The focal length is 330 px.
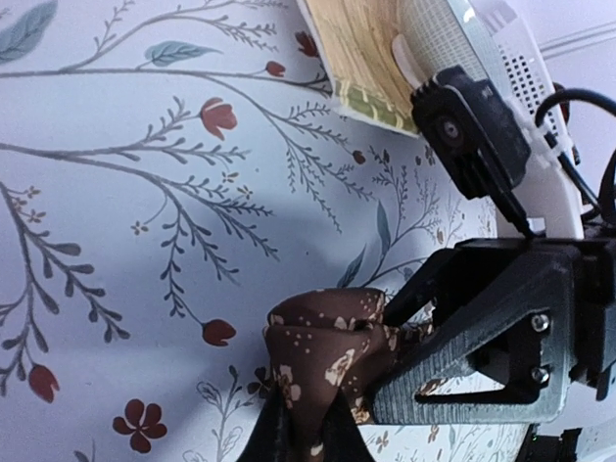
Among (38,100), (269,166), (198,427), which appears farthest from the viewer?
(269,166)

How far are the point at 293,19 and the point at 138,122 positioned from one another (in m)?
0.10

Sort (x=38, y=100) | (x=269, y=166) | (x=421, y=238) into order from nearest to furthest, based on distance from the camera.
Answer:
(x=38, y=100)
(x=269, y=166)
(x=421, y=238)

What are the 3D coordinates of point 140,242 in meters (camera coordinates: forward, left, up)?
(0.089, 0.049, -0.003)

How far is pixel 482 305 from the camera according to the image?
96 millimetres

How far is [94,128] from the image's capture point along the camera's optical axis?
0.08 m

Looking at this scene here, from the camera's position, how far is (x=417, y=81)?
0.21 m

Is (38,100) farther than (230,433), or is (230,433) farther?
(230,433)

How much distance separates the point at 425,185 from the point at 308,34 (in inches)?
4.94

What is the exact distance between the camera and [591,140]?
0.51 meters

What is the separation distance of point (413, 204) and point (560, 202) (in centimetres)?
9.8

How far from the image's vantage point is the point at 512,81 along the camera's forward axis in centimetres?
41.0

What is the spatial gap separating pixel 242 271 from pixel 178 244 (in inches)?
0.97

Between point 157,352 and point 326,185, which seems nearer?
point 157,352

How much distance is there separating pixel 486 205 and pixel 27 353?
374mm

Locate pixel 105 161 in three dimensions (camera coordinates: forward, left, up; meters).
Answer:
(0.083, 0.059, 0.020)

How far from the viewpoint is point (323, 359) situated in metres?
0.07

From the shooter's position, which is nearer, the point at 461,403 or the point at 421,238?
the point at 461,403

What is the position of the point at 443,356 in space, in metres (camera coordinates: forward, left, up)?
(0.093, -0.042, -0.039)

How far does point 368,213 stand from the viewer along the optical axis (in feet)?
0.55

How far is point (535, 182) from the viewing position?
0.12 metres

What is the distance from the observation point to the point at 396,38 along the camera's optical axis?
0.20 m

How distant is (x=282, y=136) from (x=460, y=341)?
10.2cm
